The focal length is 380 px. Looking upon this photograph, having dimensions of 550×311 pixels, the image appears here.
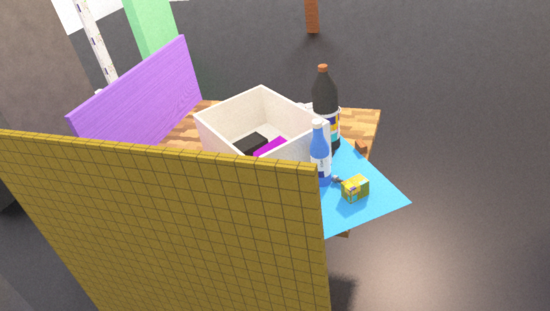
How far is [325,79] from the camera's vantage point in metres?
1.222

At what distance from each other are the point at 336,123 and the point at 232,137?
43.3 cm

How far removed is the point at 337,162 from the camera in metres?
1.312

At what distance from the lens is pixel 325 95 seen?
1232 millimetres

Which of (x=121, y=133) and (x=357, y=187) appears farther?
(x=121, y=133)

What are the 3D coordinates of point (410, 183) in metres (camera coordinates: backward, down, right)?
(-2.065, 0.153, 0.732)

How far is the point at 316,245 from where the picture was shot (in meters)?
0.726

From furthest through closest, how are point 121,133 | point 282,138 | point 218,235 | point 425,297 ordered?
1. point 425,297
2. point 121,133
3. point 282,138
4. point 218,235

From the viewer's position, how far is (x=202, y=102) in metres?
1.815

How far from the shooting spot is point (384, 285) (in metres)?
1.601

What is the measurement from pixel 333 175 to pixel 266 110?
1.431 ft

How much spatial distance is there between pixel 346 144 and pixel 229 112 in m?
0.456

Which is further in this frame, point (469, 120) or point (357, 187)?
point (469, 120)

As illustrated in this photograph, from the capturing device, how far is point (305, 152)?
1207 mm

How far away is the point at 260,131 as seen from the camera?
1531mm

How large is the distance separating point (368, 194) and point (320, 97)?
1.130 feet

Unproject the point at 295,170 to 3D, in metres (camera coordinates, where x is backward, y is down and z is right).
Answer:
(-0.626, 0.024, 0.033)
